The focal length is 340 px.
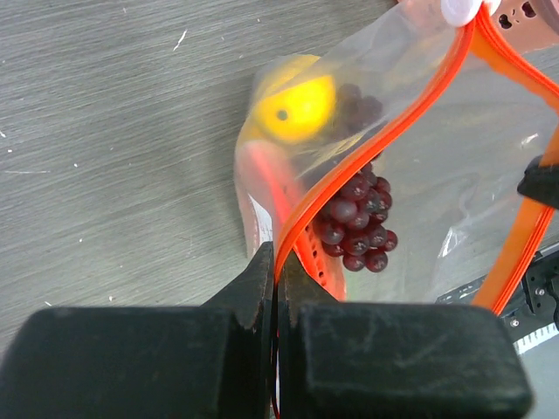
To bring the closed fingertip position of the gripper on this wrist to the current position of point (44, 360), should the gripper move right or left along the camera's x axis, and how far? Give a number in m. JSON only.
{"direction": "left", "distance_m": 0.020}

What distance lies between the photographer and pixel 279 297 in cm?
9.0

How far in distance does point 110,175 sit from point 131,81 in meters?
0.09

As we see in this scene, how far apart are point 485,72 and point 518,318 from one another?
33.3cm

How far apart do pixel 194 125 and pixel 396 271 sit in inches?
11.49

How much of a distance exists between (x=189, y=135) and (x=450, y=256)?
0.35 m

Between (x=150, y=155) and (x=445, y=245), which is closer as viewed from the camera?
(x=150, y=155)

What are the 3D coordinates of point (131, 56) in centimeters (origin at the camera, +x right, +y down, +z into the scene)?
(-14.4, -15.0, 32.9)

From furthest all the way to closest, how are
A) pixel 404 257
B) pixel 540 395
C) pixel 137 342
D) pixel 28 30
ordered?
pixel 540 395 > pixel 404 257 > pixel 28 30 > pixel 137 342

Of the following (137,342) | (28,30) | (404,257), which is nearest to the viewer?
(137,342)

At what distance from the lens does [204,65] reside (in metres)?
0.35

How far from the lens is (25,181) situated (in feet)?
1.04

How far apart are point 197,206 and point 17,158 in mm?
170

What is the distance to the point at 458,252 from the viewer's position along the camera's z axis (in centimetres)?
44.0

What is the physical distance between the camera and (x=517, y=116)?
44.3cm

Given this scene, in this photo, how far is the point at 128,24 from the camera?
1.070 feet

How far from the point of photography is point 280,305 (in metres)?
0.08

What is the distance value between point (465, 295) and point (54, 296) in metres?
0.48

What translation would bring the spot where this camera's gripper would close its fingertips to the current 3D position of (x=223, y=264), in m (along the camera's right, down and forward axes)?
(-0.059, 0.040, 0.220)

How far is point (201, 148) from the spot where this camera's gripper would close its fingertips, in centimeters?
23.2

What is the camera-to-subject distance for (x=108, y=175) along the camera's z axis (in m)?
0.33

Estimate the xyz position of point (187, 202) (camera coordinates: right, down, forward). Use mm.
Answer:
(-95, -9, 354)

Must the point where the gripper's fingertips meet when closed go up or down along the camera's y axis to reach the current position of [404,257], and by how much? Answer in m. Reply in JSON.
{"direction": "down", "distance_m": 0.041}

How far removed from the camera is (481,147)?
0.43 m

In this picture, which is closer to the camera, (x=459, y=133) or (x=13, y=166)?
(x=13, y=166)

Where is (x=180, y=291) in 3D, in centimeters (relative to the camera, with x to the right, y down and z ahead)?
(-10.5, 8.5, 36.1)

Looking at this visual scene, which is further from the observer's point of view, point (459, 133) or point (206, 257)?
point (459, 133)
